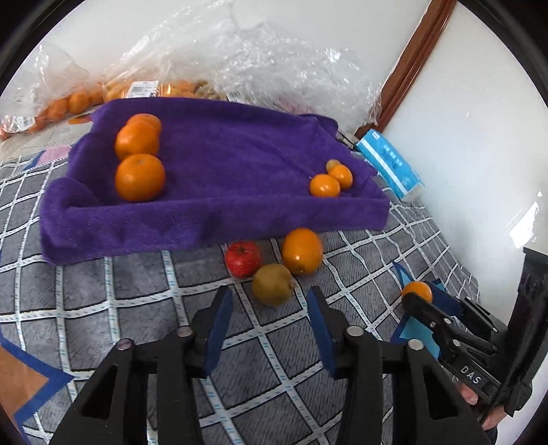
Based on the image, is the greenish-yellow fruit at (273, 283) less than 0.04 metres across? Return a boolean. True
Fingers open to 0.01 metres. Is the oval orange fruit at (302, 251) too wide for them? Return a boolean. True
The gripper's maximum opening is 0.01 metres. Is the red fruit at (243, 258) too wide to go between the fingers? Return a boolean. True
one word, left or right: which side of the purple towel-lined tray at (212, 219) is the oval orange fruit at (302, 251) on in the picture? Right
